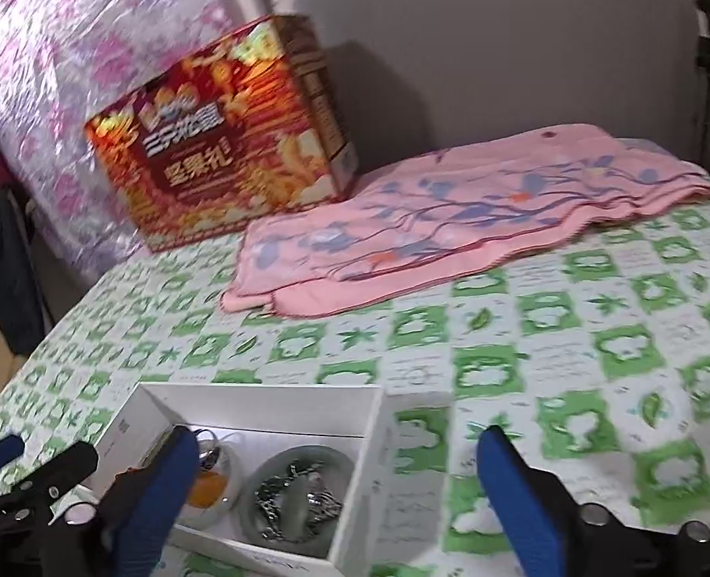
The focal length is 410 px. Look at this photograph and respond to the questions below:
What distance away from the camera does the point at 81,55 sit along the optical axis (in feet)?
1.93

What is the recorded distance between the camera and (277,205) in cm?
57.9

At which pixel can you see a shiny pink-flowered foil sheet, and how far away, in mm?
(76, 27), 550 mm

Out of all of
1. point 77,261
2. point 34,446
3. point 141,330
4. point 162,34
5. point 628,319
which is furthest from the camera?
point 77,261

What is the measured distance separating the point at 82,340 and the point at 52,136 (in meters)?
0.59

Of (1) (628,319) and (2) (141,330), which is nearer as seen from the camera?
(1) (628,319)

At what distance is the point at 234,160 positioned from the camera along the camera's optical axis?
547mm

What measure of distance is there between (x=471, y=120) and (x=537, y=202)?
33.6 cm

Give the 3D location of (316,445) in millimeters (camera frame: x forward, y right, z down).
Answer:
(216, -21, 88)

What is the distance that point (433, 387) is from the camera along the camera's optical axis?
241mm

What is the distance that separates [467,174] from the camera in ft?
1.65

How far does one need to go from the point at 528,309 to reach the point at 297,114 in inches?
15.02

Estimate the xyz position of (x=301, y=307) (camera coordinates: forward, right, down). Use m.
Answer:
(0.345, -0.046, 0.016)

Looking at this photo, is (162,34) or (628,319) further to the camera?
(162,34)

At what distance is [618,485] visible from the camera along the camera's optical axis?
147 mm

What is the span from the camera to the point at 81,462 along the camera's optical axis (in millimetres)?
149

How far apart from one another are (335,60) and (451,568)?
2.355ft

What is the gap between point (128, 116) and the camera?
0.53 m
